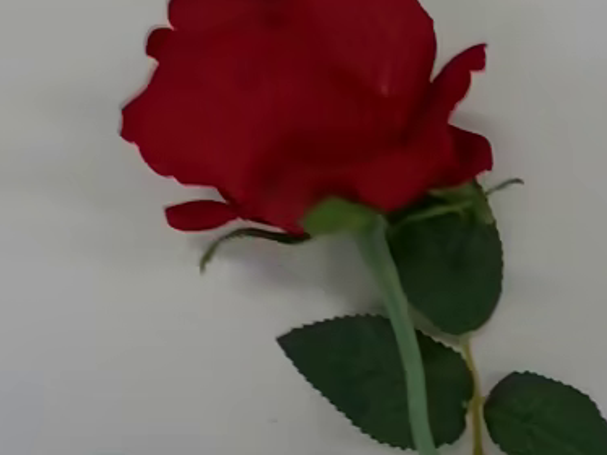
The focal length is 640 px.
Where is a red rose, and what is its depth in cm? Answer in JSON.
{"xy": [279, 95], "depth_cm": 13.0}
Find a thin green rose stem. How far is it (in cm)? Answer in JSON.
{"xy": [374, 247], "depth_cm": 16.2}
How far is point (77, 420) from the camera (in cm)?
18.3
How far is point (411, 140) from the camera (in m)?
0.141
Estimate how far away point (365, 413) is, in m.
0.180
